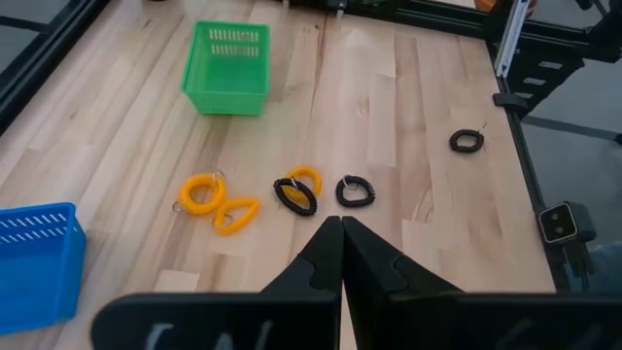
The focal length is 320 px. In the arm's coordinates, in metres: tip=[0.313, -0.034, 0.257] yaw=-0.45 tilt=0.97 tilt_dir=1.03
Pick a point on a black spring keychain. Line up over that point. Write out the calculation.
Black spring keychain: pixel (303, 212)
Where the gripper would land: (291, 343)
Error right in the picture: about 0.008 m
Error up in the picture: about 0.144 m
Picture right, in the arm's axes = (cos(yaw), sin(yaw)) = (cos(-0.45), sin(-0.45)) = (0.900, -0.435)
Picture up, in the arm's axes = (-sin(yaw), cos(yaw)) = (0.435, 0.900)
Move = error right * picture right + error up * picture up = 0.008 * (0.900, -0.435) + 0.144 * (0.435, 0.900) = (0.070, 0.126) m
New position = tip + move = (0.313, -0.034) + (0.070, 0.126) = (0.383, 0.092) m
Length of the move = sqrt(0.070^2 + 0.126^2) = 0.144 m
Already lined up (within 0.02 m)? 0.144 >= 0.02, so no
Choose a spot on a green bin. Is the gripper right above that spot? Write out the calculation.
Green bin: pixel (225, 81)
Where the gripper would land: (291, 343)
Error right in the picture: about -0.120 m
Error up in the picture: about 0.363 m
Picture right, in the arm's axes = (cos(yaw), sin(yaw)) = (cos(-0.45), sin(-0.45)) = (0.900, -0.435)
Picture up, in the arm's axes = (-sin(yaw), cos(yaw)) = (0.435, 0.900)
Move = error right * picture right + error up * picture up = -0.120 * (0.900, -0.435) + 0.363 * (0.435, 0.900) = (0.050, 0.379) m
New position = tip + move = (0.313, -0.034) + (0.050, 0.379) = (0.363, 0.345) m
Length of the move = sqrt(0.050^2 + 0.379^2) = 0.382 m
Lined up (within 0.02 m)? 0.382 >= 0.02, so no
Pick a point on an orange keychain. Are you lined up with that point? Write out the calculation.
Orange keychain: pixel (303, 170)
Where the gripper would land: (291, 343)
Error right in the picture: about 0.007 m
Error up in the picture: about 0.206 m
Picture right, in the arm's axes = (cos(yaw), sin(yaw)) = (cos(-0.45), sin(-0.45)) = (0.900, -0.435)
Picture up, in the arm's axes = (-sin(yaw), cos(yaw)) = (0.435, 0.900)
Move = error right * picture right + error up * picture up = 0.007 * (0.900, -0.435) + 0.206 * (0.435, 0.900) = (0.096, 0.182) m
New position = tip + move = (0.313, -0.034) + (0.096, 0.182) = (0.409, 0.148) m
Length of the move = sqrt(0.096^2 + 0.182^2) = 0.206 m
Lined up (within 0.02 m)? 0.206 >= 0.02, so no
